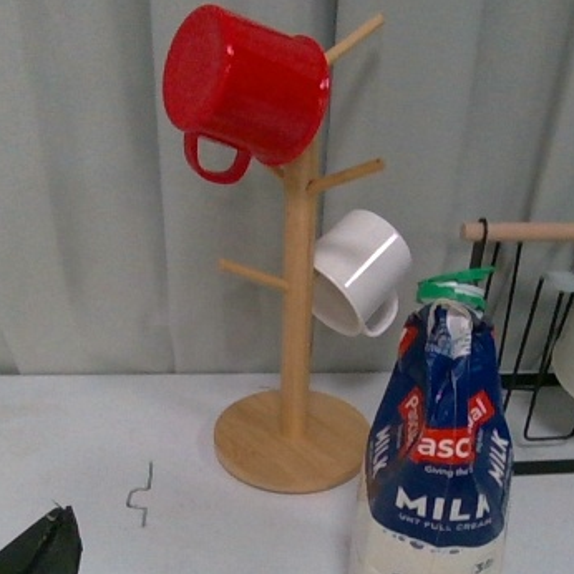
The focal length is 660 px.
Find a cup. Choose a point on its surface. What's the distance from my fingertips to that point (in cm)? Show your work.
Where the fingertips would meet: at (335, 514), depth: about 10.2 cm
Cup: at (364, 257), depth: about 47.1 cm
Forward = object depth - fingertip depth = 47.1 - 10.2 = 36.9 cm
Right of the fingertips: about 5.3 cm
Down from the fingertips: about -10.5 cm
Distance = sqrt(forward^2 + right^2 + down^2) = sqrt(36.9^2 + 5.3^2 + (-10.5)^2) = 38.7 cm
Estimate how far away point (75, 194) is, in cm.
50.6
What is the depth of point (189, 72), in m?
0.355
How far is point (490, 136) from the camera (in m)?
0.505
